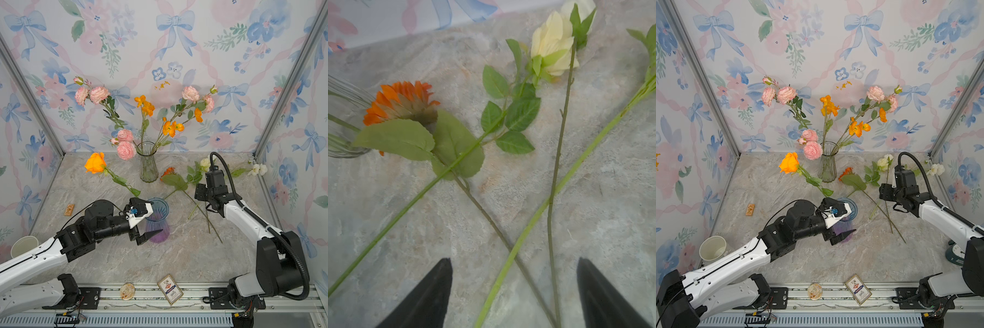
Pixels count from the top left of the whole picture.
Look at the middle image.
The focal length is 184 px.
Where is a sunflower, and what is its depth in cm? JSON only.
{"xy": [402, 99], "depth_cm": 23.6}
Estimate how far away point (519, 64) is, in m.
0.291
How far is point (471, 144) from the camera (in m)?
0.261
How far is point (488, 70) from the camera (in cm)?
28.8
